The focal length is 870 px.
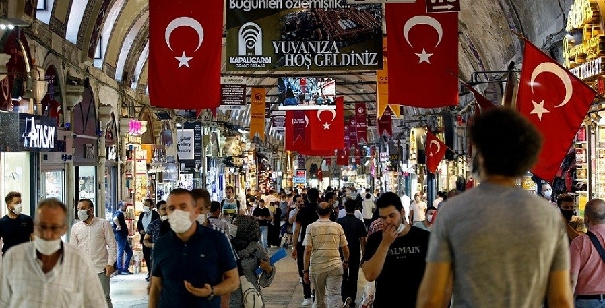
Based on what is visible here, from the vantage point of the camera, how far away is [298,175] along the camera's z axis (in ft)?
217

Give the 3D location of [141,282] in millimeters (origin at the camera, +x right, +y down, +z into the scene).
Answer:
(-2840, 2262, 15297)

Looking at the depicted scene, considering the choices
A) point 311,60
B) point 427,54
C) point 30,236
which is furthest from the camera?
point 311,60

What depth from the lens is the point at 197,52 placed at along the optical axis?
11.9 metres

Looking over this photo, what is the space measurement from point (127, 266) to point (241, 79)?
32.6 feet

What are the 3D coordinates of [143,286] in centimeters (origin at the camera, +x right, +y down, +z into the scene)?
(-269, 224, 1460)

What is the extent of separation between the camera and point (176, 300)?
5.12 meters

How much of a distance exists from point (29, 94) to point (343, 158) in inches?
1612

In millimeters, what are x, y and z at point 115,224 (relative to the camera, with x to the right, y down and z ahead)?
(-3517, 1318, 16281)

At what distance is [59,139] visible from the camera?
53.7ft

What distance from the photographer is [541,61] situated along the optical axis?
335 inches

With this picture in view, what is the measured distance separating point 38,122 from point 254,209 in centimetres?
844

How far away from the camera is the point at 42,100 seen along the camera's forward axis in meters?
15.2

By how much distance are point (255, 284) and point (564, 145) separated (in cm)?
323

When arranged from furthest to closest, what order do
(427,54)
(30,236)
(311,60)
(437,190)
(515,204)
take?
(437,190)
(311,60)
(427,54)
(30,236)
(515,204)

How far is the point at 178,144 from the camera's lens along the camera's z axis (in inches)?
1176

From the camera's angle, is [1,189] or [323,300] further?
[1,189]

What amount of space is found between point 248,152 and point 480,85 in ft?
81.1

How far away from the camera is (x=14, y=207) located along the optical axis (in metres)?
10.3

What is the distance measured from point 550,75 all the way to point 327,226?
314 cm

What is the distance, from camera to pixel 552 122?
8453mm

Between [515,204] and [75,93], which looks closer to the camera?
[515,204]

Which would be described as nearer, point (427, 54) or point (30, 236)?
point (30, 236)
